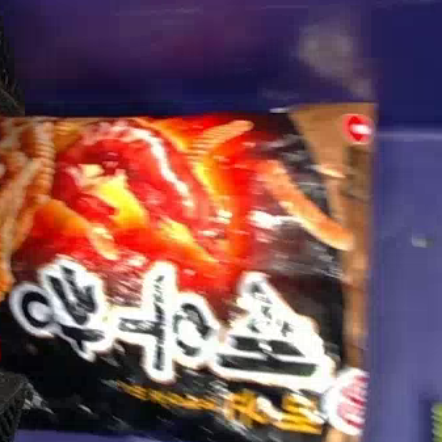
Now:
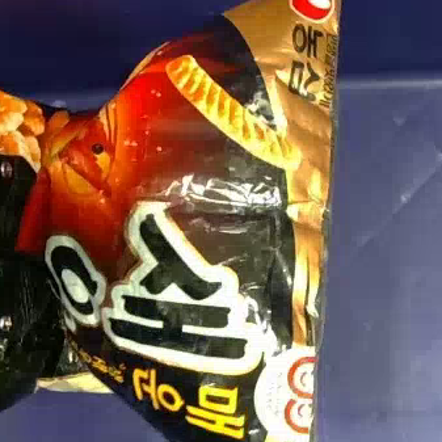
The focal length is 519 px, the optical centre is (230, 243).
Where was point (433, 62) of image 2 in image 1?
[418, 116]
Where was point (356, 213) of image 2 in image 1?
hidden
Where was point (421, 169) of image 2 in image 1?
[401, 212]
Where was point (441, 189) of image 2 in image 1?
[417, 232]
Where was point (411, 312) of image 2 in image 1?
[378, 342]
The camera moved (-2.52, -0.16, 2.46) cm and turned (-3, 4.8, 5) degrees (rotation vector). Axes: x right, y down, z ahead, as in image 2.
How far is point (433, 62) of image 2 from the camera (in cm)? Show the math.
In image 1: (418, 116)
Lens distortion: small
Corrected for the turn = (418, 116) rotated by (3, -4.8, -5) degrees = (360, 76)
Shift in x = 360 - 433 = -73 px
Pixels from centre = 360 - 230 = 130 px
Depth = (focal length · move right - pixels from centre · move ahead) / shift = (519 · (-2.52) - 130 · 2.46) / (-73) = (-1307.88 - 319.8) / (-73) = -1627.68 / (-73) = 22.3 cm
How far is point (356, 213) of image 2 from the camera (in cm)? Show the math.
In image 1: hidden, so can't triangulate
Depth ≈ 22.5 cm
